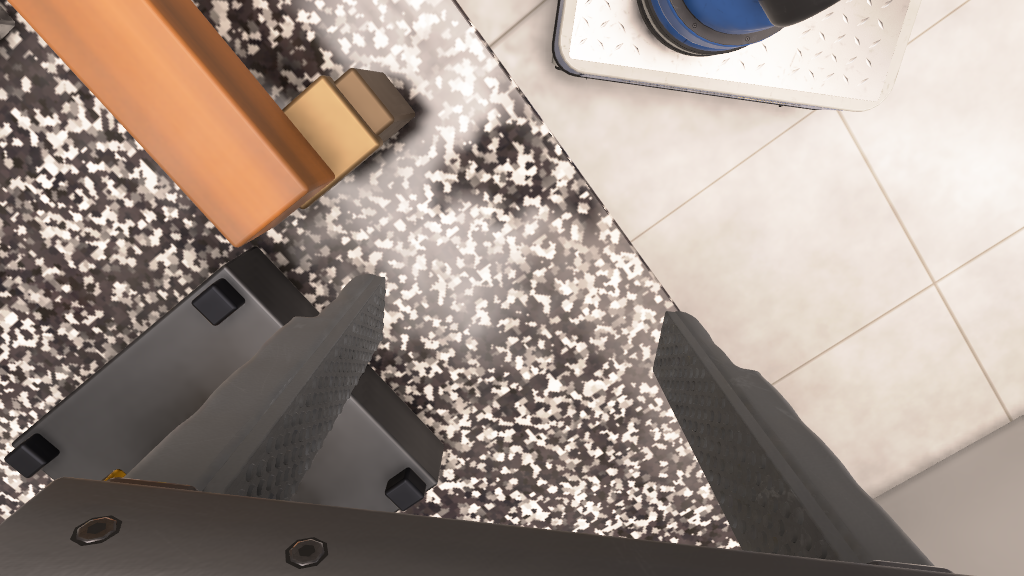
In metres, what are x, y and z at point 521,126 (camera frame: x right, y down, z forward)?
(0.005, -0.081, 0.291)

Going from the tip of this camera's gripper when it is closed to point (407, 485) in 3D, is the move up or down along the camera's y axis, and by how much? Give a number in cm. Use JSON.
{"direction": "down", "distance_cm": 8.9}

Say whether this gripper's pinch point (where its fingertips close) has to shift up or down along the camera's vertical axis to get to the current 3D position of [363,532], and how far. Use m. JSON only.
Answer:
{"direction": "down", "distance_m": 0.017}

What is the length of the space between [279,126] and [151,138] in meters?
0.04

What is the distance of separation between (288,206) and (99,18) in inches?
3.10

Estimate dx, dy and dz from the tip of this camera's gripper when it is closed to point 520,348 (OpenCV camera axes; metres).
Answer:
(0.001, 0.021, 0.122)

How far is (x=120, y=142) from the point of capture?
11.47 inches

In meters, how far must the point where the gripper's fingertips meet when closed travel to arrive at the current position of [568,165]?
0.12

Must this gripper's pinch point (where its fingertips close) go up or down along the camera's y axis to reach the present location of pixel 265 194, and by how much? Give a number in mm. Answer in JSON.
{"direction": "up", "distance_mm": 45}

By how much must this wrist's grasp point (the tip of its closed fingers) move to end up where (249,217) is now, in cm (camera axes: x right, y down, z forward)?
(-9.5, -3.8, -0.6)

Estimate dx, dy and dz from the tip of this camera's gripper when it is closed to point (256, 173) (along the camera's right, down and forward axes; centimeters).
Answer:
(-9.1, -5.2, -1.0)

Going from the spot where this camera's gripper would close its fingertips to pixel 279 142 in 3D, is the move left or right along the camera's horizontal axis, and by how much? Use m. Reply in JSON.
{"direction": "left", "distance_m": 0.085}

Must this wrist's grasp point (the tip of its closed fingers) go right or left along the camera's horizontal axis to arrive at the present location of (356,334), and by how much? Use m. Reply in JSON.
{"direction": "left", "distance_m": 0.049}

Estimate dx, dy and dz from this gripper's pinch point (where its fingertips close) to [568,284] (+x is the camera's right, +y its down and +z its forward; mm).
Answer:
(27, -15, 110)

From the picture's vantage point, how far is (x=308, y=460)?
13.3 centimetres

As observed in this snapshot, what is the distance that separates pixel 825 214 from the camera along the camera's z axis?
1.25 m

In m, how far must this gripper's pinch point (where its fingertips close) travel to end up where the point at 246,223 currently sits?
0.10

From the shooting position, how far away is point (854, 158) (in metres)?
1.22

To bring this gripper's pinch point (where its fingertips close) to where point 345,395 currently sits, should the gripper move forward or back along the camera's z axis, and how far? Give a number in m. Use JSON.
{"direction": "back", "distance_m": 0.047}

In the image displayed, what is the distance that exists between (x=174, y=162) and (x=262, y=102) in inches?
1.47
